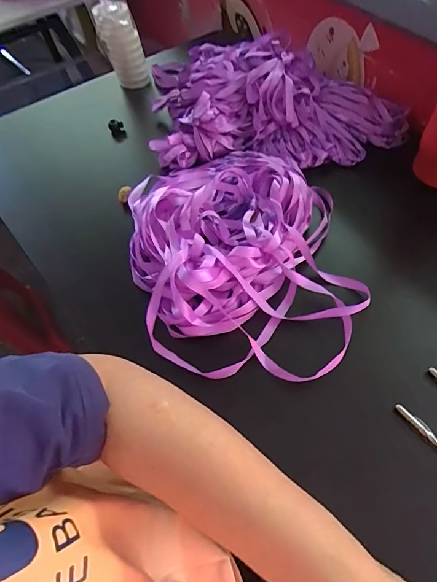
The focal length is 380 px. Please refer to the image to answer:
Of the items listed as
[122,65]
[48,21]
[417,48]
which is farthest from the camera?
[48,21]

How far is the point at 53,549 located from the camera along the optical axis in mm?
219

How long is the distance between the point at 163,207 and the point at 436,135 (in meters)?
0.321

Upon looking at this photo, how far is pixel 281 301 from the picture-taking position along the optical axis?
38.1 centimetres

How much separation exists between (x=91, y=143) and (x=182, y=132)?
36.7cm

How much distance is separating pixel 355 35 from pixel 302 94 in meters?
0.136

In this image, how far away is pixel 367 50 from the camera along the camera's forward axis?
0.535 m

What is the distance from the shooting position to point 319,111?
505mm

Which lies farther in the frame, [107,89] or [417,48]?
[107,89]

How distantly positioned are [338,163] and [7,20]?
85.8 centimetres

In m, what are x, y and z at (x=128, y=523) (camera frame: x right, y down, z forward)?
(-0.064, 0.173, 0.291)

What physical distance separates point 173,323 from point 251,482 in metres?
0.185

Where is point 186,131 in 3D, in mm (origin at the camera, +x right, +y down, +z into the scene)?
(-36, -205, 508)

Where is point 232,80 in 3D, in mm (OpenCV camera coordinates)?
(23, -283, 524)

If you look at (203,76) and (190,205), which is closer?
(190,205)

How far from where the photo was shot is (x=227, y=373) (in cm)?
35.0

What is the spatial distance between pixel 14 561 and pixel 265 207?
1.155 feet

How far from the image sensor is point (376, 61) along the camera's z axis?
1.762 feet

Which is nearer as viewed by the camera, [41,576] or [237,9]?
[41,576]

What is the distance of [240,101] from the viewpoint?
20.78 inches

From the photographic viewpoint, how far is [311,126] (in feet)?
1.636

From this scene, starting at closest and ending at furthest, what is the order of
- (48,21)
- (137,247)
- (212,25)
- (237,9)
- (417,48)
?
(137,247)
(417,48)
(237,9)
(212,25)
(48,21)

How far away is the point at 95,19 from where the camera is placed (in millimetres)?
572
